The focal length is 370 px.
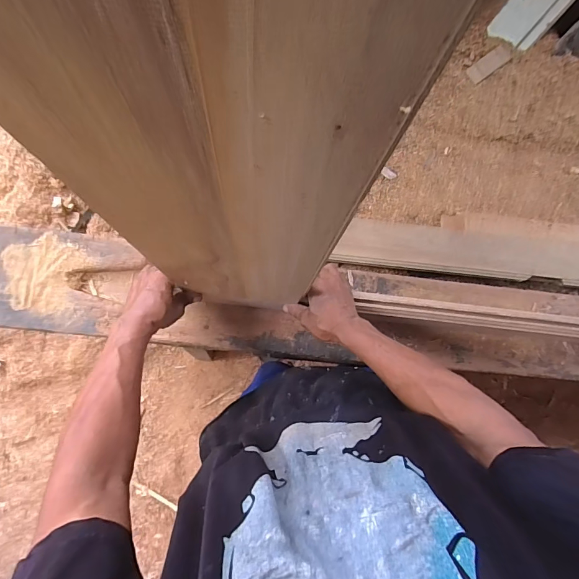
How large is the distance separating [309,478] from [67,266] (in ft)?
1.897

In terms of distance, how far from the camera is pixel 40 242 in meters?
0.674

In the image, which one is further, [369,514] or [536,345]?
[536,345]

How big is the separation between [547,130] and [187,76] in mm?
1098

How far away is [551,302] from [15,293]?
103.0 centimetres

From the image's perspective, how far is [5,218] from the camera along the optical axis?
1203 mm

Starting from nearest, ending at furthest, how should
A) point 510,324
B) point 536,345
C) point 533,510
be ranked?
point 533,510 → point 510,324 → point 536,345

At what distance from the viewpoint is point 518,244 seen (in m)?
0.868

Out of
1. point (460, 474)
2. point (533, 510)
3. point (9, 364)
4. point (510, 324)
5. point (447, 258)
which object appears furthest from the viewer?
point (9, 364)

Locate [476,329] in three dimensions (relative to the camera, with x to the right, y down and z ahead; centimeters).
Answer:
(37.4, 8.0, 73.9)

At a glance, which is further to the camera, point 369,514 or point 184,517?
point 184,517

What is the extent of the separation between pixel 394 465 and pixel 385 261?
584mm

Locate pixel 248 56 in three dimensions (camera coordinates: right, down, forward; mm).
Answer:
(-14, -81, 128)

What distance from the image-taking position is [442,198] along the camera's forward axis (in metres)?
0.945

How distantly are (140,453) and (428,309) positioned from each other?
3.628 ft

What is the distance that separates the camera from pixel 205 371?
126.9 centimetres

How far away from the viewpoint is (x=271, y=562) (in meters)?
0.236

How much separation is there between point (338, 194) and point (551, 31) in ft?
3.503

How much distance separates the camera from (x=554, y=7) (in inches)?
33.61

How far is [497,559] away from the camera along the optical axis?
0.202 meters

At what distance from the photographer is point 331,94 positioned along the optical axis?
142 millimetres

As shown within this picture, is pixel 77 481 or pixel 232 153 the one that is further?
pixel 77 481

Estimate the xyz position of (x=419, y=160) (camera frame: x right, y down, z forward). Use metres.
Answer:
(0.335, -0.333, 0.956)
